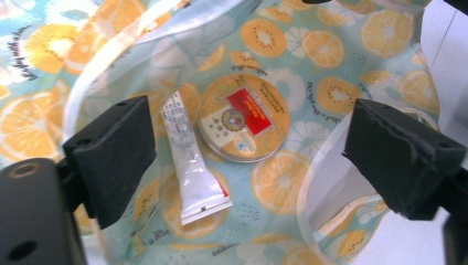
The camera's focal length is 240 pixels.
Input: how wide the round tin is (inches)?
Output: 2.7in.
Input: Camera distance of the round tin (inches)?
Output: 7.1in.
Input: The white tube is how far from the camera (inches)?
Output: 6.5in.
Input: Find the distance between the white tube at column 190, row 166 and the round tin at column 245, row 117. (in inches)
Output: 2.1in.
